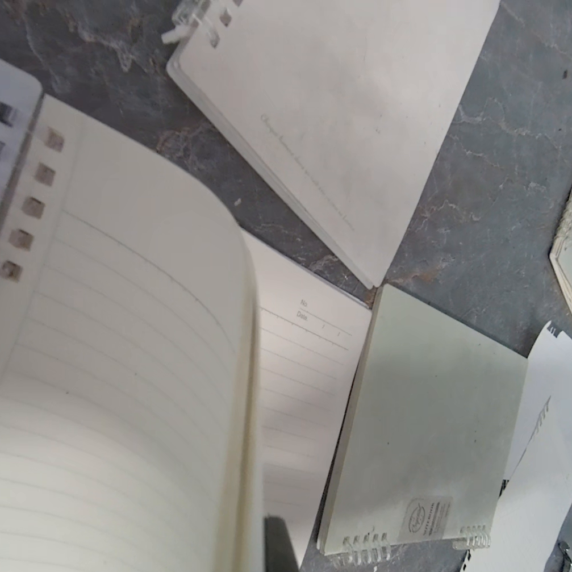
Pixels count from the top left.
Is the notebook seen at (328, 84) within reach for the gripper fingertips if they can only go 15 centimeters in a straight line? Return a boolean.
false
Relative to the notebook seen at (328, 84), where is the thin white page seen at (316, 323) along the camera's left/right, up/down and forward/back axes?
left by 0.2 centimeters / down by 10.8 centimeters / forward by 1.9 centimeters
